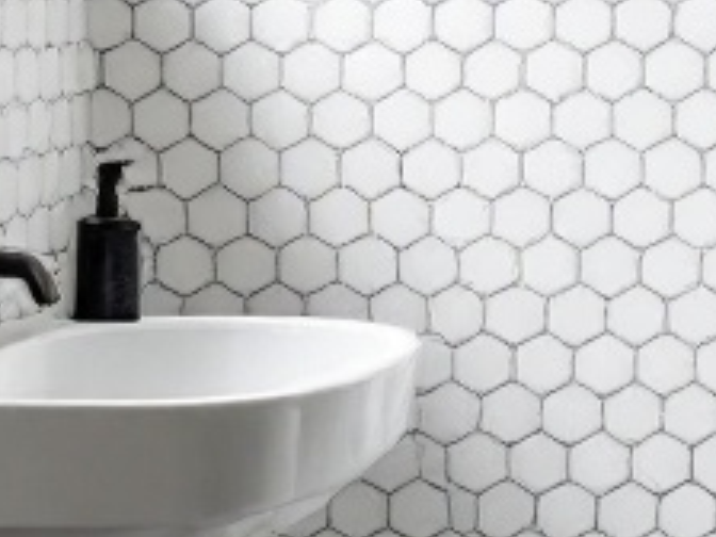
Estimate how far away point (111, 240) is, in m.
2.273
